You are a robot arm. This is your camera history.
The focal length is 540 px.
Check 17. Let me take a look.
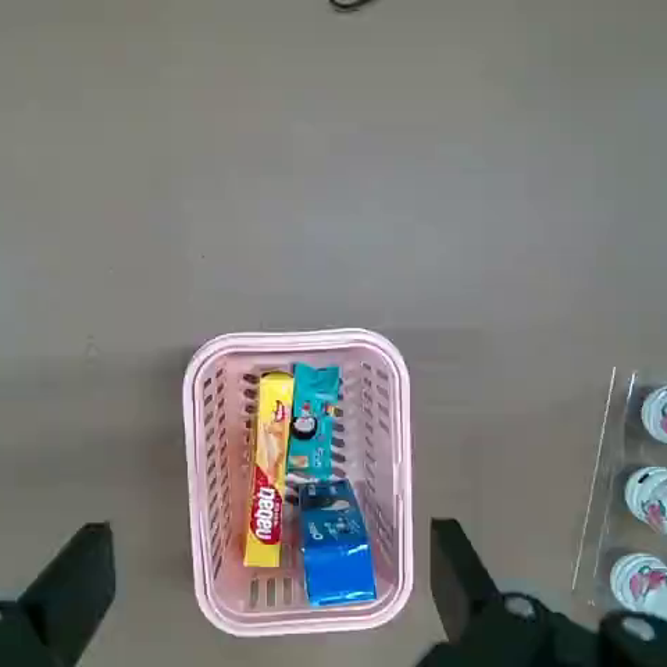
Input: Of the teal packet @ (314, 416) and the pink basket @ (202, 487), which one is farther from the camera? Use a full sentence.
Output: Between the pink basket @ (202, 487) and the teal packet @ (314, 416), the greater distance from the camera belongs to the teal packet.
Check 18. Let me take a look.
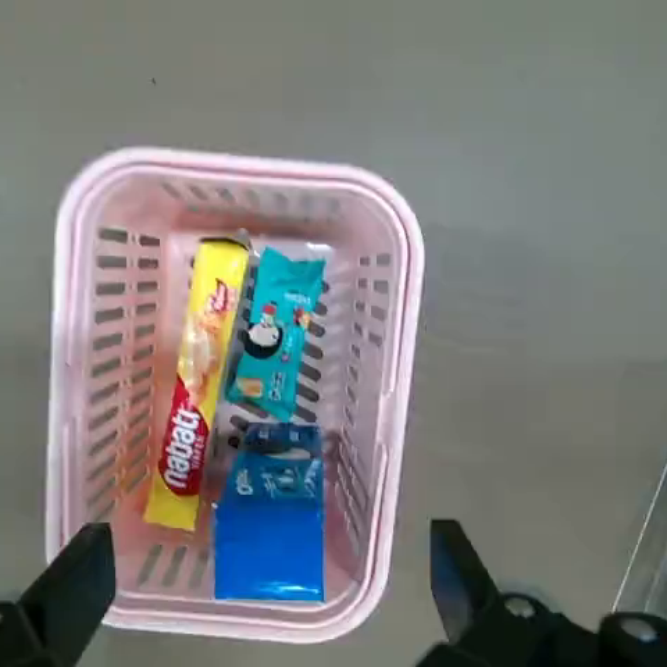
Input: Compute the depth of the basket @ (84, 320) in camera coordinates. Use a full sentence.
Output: The estimated depth of the basket @ (84, 320) from the camera is 30.5 centimetres.
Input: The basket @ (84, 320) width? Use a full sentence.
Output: Edge to edge, the basket @ (84, 320) spans 19.8 centimetres.
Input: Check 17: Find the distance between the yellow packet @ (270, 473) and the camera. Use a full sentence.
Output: The depth of the yellow packet @ (270, 473) is 53.2 centimetres.
